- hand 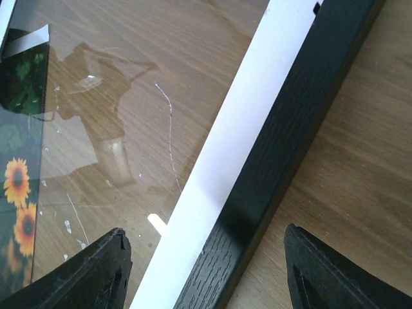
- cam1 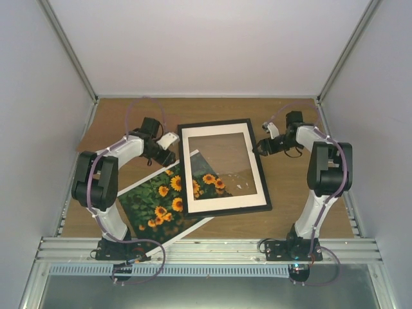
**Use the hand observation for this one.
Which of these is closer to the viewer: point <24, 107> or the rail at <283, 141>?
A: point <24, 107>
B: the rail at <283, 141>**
B

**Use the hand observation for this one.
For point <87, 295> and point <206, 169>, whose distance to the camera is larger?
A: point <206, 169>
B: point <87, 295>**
A

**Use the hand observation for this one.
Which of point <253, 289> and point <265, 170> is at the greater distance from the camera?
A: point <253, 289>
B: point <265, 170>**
A

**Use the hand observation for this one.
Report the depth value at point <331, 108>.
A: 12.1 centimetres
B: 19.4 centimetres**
A

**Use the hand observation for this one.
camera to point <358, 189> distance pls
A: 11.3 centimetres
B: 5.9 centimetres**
A

